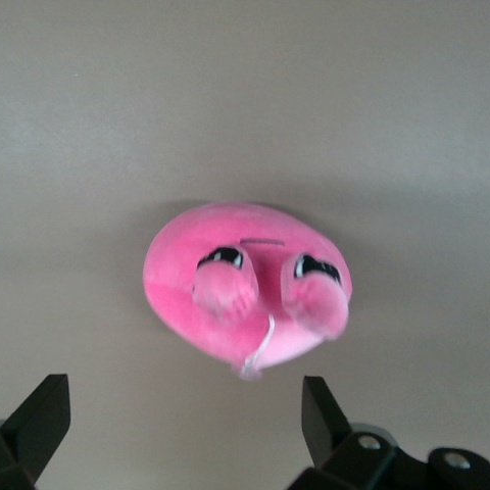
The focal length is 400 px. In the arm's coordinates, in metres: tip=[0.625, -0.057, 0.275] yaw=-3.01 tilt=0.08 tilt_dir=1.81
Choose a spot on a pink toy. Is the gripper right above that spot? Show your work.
Pink toy: pixel (243, 285)
Spot straight below the gripper: (195, 295)
Gap right in the picture ≈ 0.034 m
Gap up in the picture ≈ 0.021 m
Picture right, in the arm's axes = (cos(yaw), sin(yaw)) = (cos(-3.01), sin(-3.01)) = (-0.991, -0.131)
Picture up, in the arm's axes = (-sin(yaw), cos(yaw)) = (0.131, -0.991)
Move = gap right * picture right + gap up * picture up = 0.034 * (-0.991, -0.131) + 0.021 * (0.131, -0.991) = (-0.031, -0.025) m
New position = tip + move = (0.625, -0.057) + (-0.031, -0.025) = (0.594, -0.082) m
Length of the move = sqrt((-0.031)^2 + (-0.025)^2) = 0.040 m
Lined up (within 0.02 m)? 0.040 >= 0.02, so no
